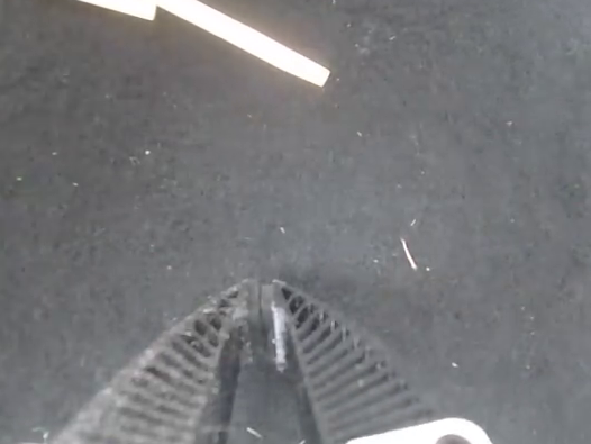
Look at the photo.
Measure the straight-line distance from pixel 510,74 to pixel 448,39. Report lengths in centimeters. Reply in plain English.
Somewhere around 2.1 cm.
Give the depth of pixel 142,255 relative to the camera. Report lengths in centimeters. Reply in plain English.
Roughly 13.1 cm from the viewpoint.
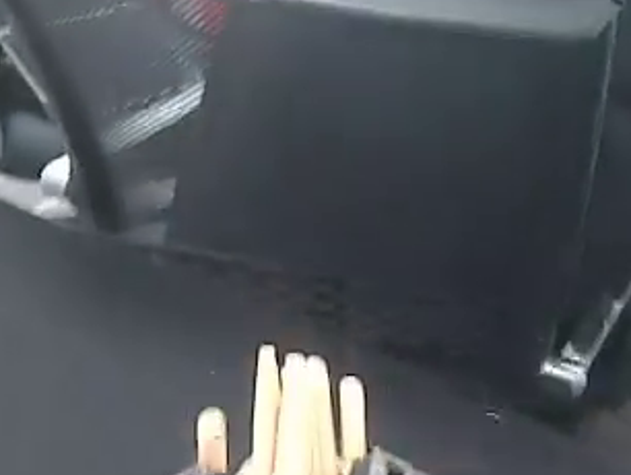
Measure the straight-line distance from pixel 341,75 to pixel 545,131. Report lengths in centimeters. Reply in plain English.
Somewhere around 11.8 cm.
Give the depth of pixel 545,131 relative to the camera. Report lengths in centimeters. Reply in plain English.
Roughly 51.9 cm from the viewpoint.
